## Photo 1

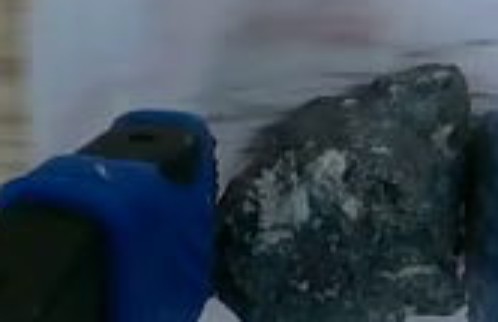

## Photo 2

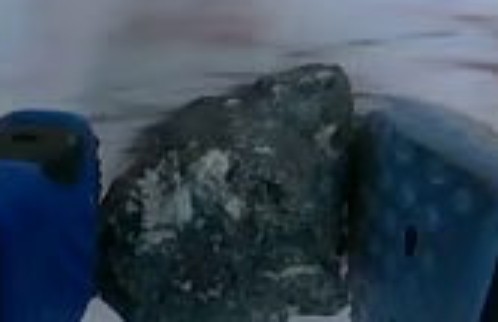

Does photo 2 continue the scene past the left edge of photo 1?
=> no
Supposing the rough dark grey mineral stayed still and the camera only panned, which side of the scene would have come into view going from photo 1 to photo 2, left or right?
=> right
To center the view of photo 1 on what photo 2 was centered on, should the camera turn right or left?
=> right
